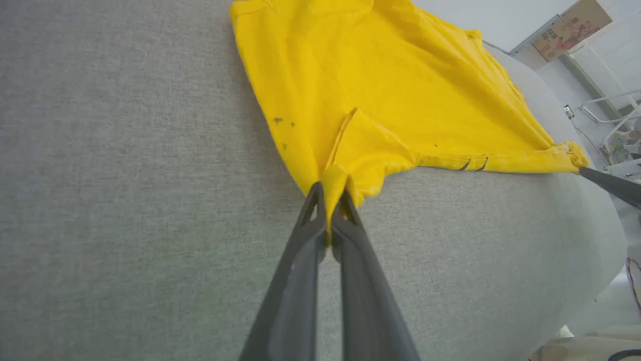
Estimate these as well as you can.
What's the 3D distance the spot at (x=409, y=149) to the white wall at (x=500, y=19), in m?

1.500 metres

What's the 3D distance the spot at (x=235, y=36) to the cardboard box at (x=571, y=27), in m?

3.117 metres

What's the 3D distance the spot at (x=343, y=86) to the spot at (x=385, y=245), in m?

0.130 metres

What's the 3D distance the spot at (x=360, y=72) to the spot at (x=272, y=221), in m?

0.160 metres

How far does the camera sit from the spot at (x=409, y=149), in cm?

20.7 centimetres

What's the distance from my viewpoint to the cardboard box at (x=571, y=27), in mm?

1986 millimetres

